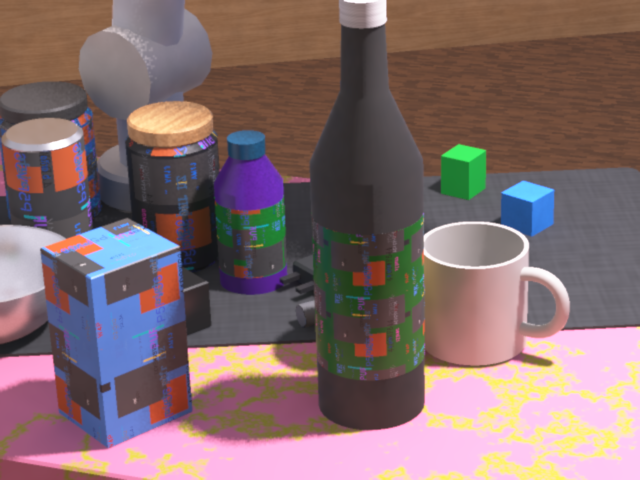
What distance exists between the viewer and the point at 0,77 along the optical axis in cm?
428.1

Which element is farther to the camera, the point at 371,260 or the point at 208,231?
the point at 208,231

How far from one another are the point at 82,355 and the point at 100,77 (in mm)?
394

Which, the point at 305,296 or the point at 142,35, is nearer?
the point at 305,296

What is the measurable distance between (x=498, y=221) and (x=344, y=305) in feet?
1.205

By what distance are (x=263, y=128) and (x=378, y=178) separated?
9.492 ft

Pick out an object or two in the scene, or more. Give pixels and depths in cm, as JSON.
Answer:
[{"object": "block", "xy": [463, 172], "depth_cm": 149.6}, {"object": "can", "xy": [47, 176], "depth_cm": 134.0}]

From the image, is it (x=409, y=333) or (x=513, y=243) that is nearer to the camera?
(x=409, y=333)

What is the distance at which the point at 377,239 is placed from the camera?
3.617 feet

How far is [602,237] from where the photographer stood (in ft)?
4.679

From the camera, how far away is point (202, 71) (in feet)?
4.919

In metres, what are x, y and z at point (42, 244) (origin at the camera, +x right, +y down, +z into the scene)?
(-0.223, 0.004, 1.347)

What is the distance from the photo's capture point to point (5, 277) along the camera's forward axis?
1.355 meters

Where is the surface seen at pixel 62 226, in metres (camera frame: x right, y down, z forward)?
(-0.209, -0.011, 1.362)

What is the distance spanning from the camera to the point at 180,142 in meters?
1.337

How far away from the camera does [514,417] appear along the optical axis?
1174 mm

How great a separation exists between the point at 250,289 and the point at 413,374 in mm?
229

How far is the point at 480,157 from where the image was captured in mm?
1505
